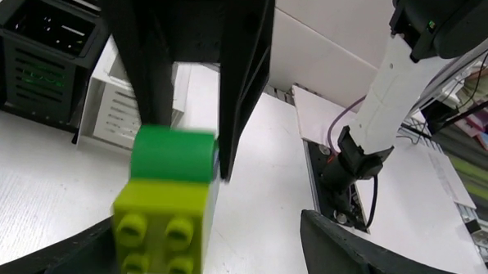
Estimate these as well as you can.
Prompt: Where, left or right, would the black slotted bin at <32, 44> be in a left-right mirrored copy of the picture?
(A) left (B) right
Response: B

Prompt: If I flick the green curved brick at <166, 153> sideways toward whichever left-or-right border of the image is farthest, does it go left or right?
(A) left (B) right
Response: B

